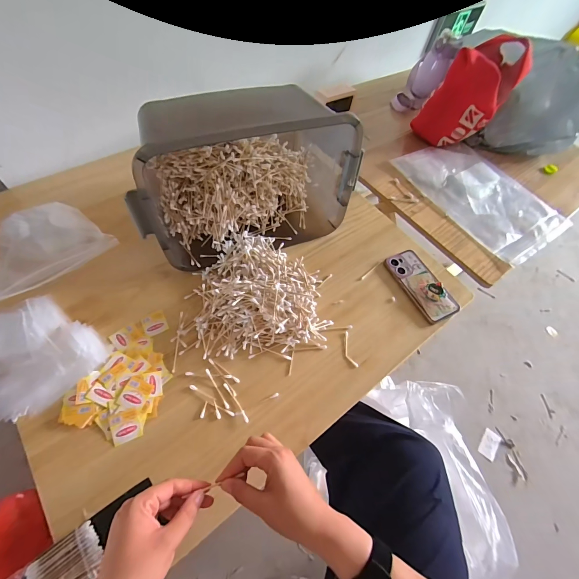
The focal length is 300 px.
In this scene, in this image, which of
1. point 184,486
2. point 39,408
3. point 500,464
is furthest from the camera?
point 500,464

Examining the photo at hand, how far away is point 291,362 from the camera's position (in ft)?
1.709

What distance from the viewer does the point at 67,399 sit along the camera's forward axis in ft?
1.493

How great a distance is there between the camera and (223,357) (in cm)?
51.1

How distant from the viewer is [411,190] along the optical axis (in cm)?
79.3

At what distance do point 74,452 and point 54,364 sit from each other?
134 mm

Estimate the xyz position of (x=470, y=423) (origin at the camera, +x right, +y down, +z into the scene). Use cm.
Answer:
(62.1, 46.0, 104.6)

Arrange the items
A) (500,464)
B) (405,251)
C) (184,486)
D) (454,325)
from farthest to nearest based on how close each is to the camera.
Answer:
(454,325) → (500,464) → (405,251) → (184,486)

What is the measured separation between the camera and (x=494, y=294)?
1.410m

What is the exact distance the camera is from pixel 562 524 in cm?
92.5

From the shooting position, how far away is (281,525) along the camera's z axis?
31.5 cm

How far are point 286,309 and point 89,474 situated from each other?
364 mm

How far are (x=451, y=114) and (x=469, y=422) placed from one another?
0.972 metres

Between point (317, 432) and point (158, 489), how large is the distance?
0.232 metres

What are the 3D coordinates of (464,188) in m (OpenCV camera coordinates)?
(0.460, -0.264, 0.800)

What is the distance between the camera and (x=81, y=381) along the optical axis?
463 millimetres

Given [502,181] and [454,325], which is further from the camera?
[454,325]

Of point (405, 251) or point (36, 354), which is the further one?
point (405, 251)

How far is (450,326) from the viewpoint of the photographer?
1176 mm

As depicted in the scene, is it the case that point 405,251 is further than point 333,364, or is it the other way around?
point 405,251

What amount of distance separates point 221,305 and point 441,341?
95.8cm

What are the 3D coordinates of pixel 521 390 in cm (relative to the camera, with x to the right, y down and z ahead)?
(87.6, 38.3, 115.0)

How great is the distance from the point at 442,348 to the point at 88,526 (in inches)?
44.87
